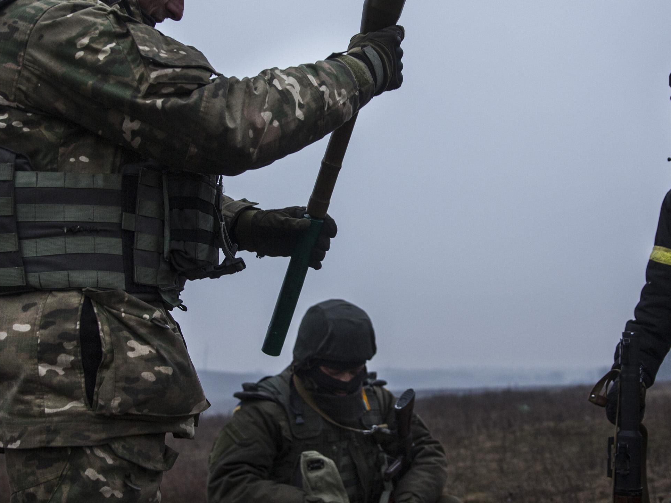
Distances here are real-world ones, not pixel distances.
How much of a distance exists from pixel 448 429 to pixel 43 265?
13.1 m

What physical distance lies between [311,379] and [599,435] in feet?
28.1

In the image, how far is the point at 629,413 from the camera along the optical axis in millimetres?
3320

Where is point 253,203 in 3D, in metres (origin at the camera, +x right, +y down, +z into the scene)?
(-0.32, -0.19, 3.13)

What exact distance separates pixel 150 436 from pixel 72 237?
22.3 inches

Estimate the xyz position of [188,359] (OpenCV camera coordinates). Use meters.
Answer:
(-0.41, 0.31, 2.23)

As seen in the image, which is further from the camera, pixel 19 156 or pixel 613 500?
pixel 613 500

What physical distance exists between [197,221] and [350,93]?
1.93 feet

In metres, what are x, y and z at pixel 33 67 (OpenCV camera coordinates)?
(-0.77, -0.48, 2.06)

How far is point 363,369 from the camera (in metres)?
4.32

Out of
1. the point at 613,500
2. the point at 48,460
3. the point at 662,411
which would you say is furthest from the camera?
the point at 662,411

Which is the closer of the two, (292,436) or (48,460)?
(48,460)

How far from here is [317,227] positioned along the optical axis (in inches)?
119

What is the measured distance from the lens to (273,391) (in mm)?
4126

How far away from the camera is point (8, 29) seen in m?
2.10

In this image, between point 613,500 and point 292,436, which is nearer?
point 613,500

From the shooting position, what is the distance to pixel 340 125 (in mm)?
2310

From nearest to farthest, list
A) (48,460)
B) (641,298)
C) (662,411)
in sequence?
(48,460), (641,298), (662,411)

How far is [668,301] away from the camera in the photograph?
12.1 ft

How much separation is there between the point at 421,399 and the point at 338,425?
23614 mm

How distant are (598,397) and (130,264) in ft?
7.83

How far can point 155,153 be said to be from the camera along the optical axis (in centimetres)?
207

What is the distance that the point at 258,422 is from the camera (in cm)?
401
